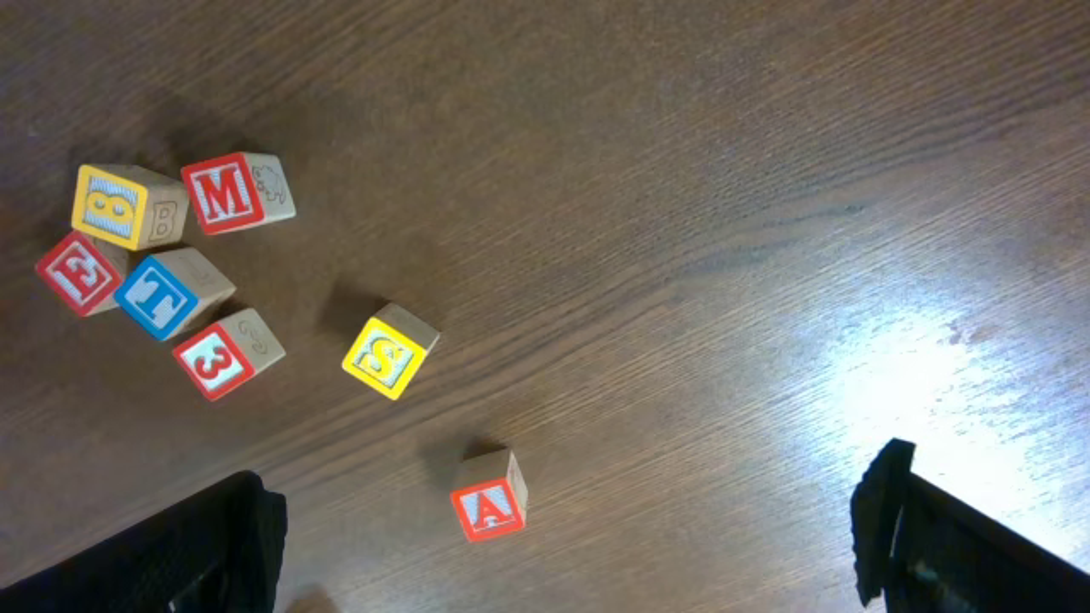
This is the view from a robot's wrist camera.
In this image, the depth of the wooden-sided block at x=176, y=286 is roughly 10 inches.
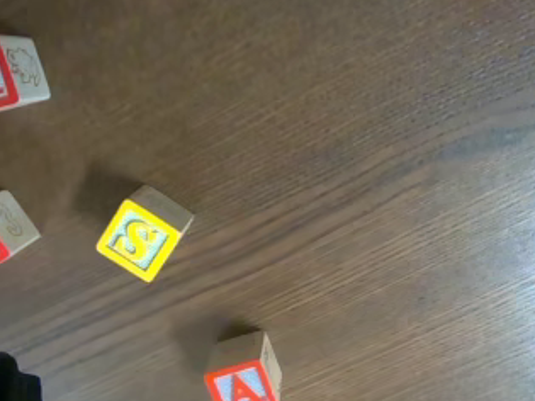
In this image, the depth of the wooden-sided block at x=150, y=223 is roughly 10 inches.
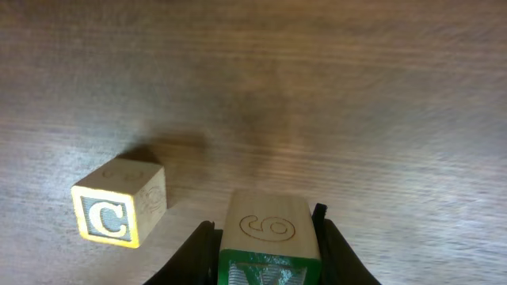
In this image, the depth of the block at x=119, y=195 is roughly 4 inches.
